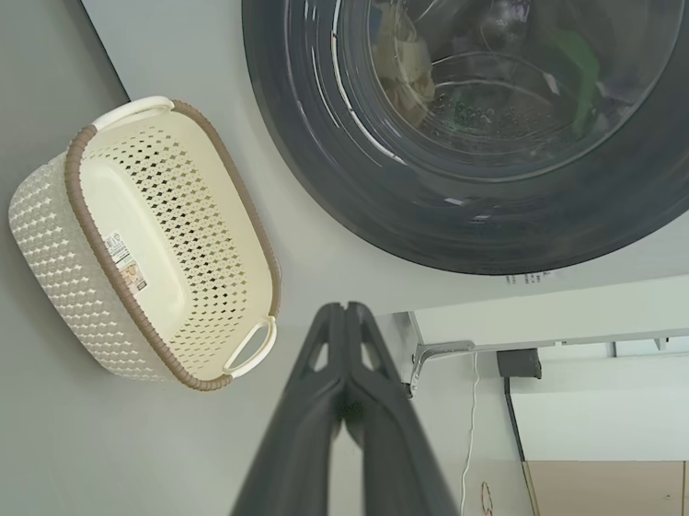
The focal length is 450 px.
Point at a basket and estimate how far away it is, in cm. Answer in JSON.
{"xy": [135, 224], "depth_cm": 55.4}
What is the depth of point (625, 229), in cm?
40.4
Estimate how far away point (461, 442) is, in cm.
200.0
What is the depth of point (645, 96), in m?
0.375
